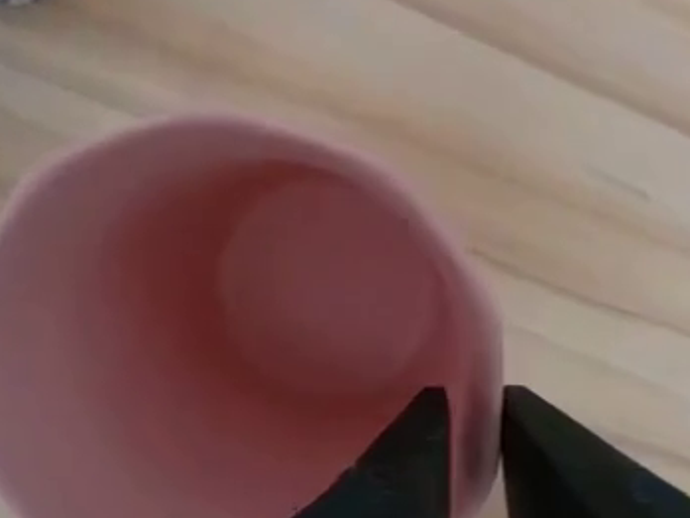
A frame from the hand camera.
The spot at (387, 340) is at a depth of 0.188 m.
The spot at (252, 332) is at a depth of 0.193 m.
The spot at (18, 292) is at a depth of 0.116 m.
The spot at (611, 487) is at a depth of 0.066 m.
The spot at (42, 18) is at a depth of 0.207 m.
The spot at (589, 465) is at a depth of 0.072 m.
